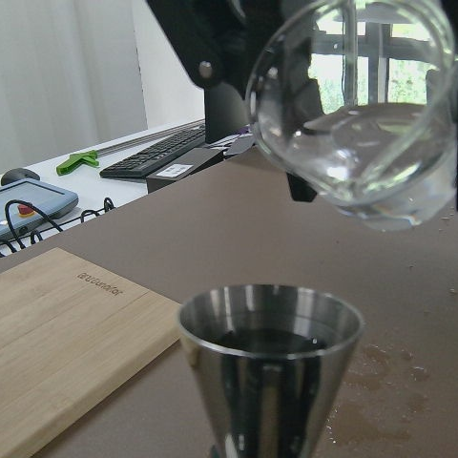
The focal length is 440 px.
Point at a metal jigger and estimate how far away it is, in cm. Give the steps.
Position in the image: (285, 391)
Opposite edges: (194, 371), (343, 371)
Size in the image = 343 - 194 = 149 px
Real size: about 3.8 cm
Depth = focal length * real size / size in the image = 440 * 3.8 / 149 = 11.2 cm
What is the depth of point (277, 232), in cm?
60.4
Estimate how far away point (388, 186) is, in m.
0.119
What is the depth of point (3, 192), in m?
1.026
